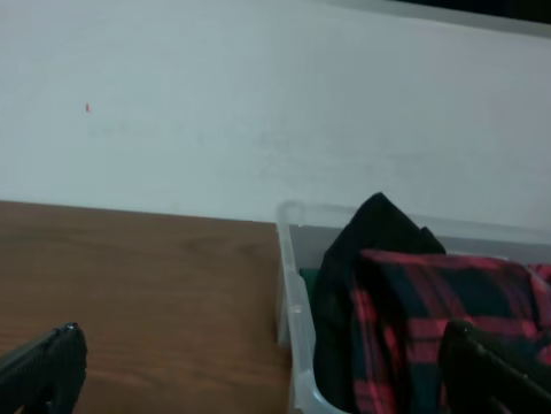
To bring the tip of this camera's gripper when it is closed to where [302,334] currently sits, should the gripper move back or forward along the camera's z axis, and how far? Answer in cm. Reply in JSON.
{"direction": "forward", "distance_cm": 14.1}

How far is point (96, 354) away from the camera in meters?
0.356

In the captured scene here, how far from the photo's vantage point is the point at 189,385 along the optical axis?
1.124ft

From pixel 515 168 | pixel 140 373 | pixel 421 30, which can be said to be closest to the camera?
pixel 140 373

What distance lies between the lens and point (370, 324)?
292 mm

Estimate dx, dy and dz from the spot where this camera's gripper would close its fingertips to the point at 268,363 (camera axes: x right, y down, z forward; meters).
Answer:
(-0.002, 0.127, 0.287)

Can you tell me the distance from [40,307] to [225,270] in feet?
0.744

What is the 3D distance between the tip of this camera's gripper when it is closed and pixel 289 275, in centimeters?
20.1

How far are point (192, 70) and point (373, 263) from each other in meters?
0.409

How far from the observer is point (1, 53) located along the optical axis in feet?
1.669

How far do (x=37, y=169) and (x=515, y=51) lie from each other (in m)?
0.782

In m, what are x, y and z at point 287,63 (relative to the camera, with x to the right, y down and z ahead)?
(0.017, -0.214, 0.561)

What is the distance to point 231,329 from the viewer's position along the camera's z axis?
1.370 ft

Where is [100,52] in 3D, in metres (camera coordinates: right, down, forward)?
(-0.254, -0.224, 0.524)

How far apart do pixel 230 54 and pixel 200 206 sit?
251 millimetres

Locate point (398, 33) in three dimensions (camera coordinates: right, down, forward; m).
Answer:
(0.183, -0.257, 0.563)

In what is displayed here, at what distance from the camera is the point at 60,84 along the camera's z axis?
535 millimetres

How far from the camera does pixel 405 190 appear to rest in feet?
2.203

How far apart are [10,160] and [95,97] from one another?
18.0 cm

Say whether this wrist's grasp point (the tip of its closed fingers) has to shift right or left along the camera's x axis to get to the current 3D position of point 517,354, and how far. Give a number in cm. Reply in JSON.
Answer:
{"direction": "right", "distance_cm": 5.2}

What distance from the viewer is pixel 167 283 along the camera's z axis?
473 millimetres

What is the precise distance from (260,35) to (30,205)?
1.514 feet

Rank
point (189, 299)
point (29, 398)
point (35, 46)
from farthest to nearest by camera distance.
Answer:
point (35, 46)
point (189, 299)
point (29, 398)

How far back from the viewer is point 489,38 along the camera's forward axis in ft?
1.910

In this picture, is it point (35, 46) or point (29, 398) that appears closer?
point (29, 398)

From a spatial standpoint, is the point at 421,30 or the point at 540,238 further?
the point at 421,30

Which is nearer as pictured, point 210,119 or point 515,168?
point 210,119
